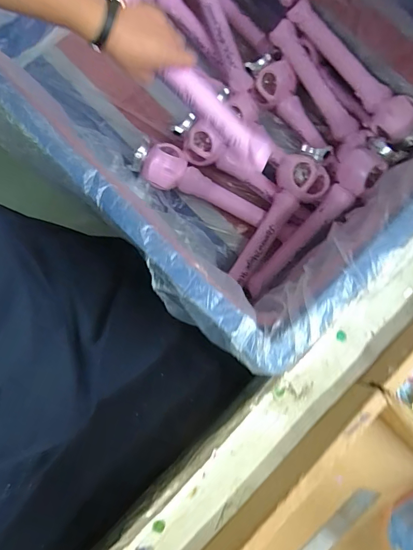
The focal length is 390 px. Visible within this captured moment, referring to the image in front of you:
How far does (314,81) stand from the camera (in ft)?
2.507

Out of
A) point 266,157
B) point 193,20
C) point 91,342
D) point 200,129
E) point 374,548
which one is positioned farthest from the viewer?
point 193,20

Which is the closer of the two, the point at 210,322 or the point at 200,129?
the point at 210,322

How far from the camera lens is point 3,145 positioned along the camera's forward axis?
413 mm

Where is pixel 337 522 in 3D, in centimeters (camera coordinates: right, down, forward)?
(11.6, 21.9, 35.8)

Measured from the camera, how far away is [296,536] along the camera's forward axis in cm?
35.3

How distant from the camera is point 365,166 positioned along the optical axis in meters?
0.670

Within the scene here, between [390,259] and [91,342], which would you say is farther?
[91,342]

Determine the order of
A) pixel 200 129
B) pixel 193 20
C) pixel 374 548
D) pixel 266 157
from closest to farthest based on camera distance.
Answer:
pixel 374 548, pixel 266 157, pixel 200 129, pixel 193 20

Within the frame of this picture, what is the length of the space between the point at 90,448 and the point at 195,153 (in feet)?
1.750

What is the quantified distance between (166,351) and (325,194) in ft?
1.430

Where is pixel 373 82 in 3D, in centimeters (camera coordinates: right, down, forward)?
(31.5, -36.4, 72.2)

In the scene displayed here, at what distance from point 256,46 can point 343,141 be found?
10.94 inches

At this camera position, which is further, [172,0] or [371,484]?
[172,0]

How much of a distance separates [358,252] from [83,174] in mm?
276

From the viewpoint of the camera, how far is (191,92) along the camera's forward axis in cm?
50.6

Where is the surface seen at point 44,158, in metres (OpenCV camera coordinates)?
(-0.163, -0.117, 0.386)

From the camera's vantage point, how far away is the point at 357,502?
1.184ft

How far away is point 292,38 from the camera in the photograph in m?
0.738

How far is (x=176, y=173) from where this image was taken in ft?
2.399

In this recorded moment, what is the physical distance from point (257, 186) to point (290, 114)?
0.170 metres

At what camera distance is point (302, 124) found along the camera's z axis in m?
0.785

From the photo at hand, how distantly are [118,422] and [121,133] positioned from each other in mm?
574
